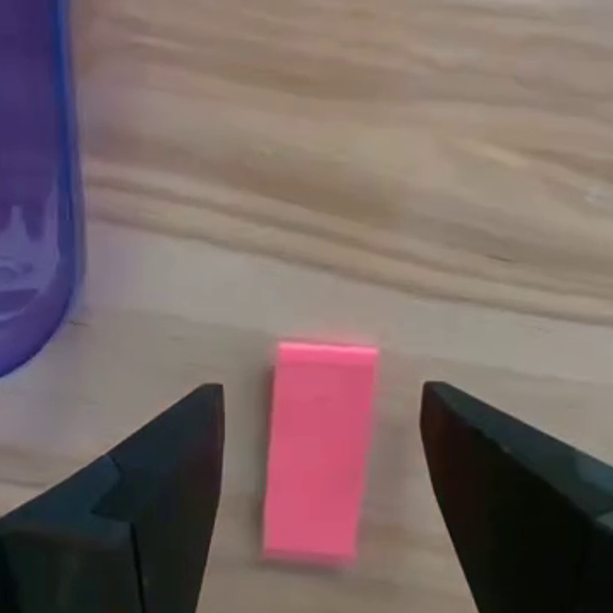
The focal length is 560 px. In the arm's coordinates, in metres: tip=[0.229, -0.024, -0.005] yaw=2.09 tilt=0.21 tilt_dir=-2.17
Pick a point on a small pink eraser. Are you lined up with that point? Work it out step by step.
Small pink eraser: at (321, 452)
Going straight down, the gripper lands at: (330, 396)
Error right in the picture ≈ -0.001 m
Error up in the picture ≈ -0.012 m
Picture right, in the arm's axes = (cos(yaw), sin(yaw)) = (cos(2.09), sin(2.09)) = (-0.496, 0.868)
Picture up, in the arm's axes = (-sin(yaw), cos(yaw)) = (-0.868, -0.496)
Move = error right × picture right + error up × picture up = -0.001 × (-0.496, 0.868) + (-0.012) × (-0.868, -0.496) = (0.011, 0.005) m
Goal = tip + move = (0.229, -0.024) + (0.011, 0.005) = (0.240, -0.019) m
Distance to move = √(0.011² + 0.005²) = 0.012 m
Lined up (within 0.02 m)? 0.012 < 0.02, so yes
